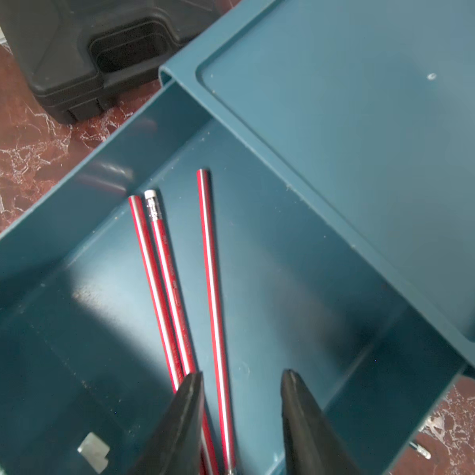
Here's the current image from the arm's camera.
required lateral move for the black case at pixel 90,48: left
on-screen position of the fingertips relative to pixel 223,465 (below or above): above
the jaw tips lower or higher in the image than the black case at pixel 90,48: lower
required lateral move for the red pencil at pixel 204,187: left
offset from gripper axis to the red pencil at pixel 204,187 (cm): left: 2.6, up: 3.5
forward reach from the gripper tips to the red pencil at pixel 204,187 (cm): 10.8
